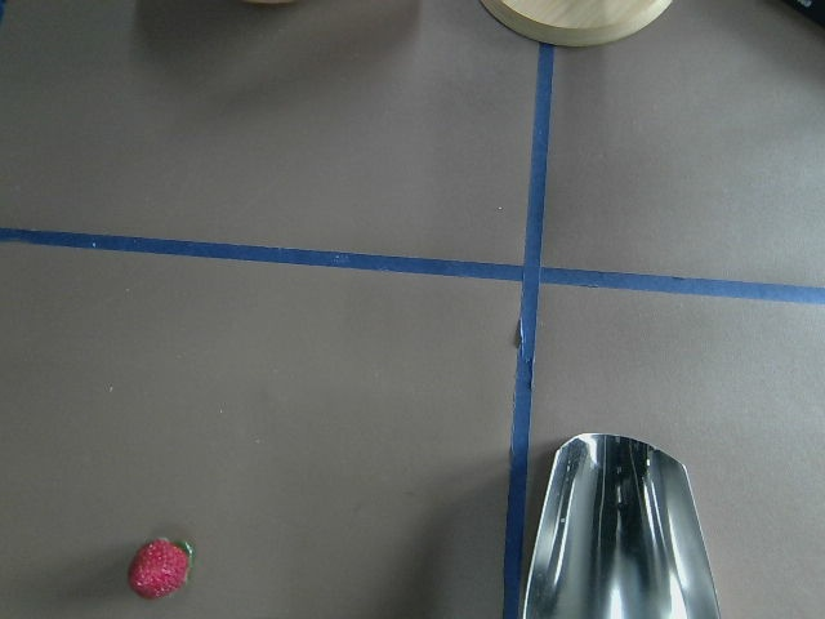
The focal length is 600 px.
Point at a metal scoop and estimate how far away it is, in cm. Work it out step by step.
Position in the image: (620, 553)
Opposite edges: (539, 526), (699, 526)
Span in the image = 699 - 539 = 160 px
Actual span ≈ 8.4 cm
Depth = focal length * actual span / span in the image = 600 * 8.4 / 160 = 31.5 cm
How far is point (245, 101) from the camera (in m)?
0.404
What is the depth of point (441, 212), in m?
0.379
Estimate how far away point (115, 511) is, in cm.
36.0
